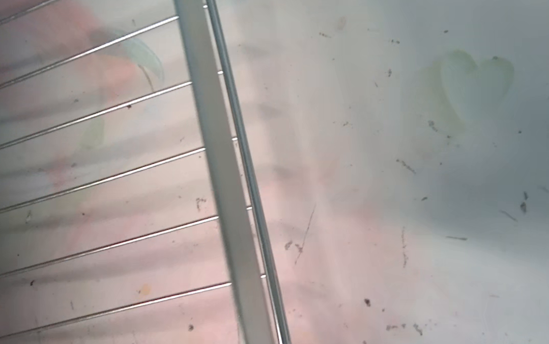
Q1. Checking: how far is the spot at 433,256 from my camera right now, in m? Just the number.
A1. 0.158

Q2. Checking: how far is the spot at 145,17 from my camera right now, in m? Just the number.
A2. 0.208

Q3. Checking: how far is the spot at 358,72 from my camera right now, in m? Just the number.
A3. 0.177

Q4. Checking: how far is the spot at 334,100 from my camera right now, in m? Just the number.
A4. 0.178

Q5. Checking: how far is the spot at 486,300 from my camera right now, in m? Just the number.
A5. 0.151

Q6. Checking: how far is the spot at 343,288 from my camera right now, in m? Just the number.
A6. 0.166

